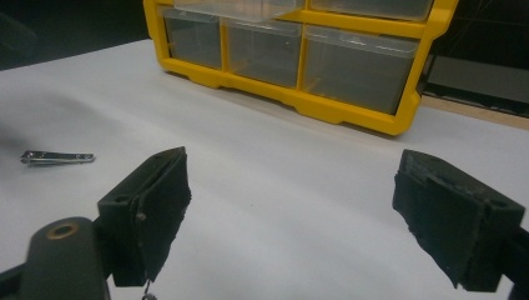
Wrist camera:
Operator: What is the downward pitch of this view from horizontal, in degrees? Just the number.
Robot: 35
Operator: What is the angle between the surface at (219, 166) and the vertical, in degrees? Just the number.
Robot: 90
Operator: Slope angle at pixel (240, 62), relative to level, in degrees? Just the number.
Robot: 88
